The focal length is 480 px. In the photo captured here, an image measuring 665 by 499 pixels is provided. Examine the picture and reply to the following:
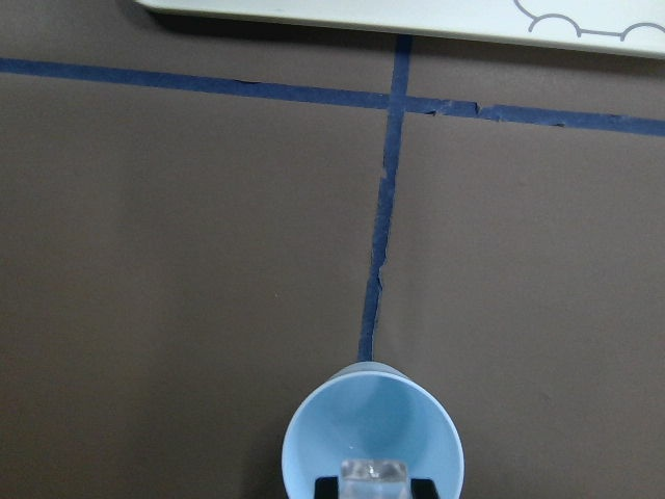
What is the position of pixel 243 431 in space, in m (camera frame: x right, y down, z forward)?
(-0.054, 0.111, 0.289)

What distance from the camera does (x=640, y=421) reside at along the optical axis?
27.3 cm

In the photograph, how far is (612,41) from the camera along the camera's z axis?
0.28m

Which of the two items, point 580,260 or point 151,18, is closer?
point 580,260

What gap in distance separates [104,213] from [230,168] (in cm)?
8.5

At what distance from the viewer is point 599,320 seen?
27.8 centimetres

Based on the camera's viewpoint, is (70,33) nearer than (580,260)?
No

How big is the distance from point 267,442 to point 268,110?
202mm

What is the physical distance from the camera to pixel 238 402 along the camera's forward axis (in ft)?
0.95

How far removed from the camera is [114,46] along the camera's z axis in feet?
1.01

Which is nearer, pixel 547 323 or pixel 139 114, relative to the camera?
pixel 547 323

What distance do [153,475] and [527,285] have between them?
0.826ft

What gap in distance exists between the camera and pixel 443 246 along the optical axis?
0.29 metres

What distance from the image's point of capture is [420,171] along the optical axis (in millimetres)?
290

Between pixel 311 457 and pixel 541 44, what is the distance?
26.7cm

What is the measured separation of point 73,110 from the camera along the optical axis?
0.31m

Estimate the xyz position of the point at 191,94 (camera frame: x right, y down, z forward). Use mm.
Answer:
(-89, -97, 303)

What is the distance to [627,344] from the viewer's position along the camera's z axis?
0.28m

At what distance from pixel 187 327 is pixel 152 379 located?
3.8 cm

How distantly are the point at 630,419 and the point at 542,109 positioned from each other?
0.613 feet

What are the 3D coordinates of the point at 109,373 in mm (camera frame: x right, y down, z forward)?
(-139, 78, 297)
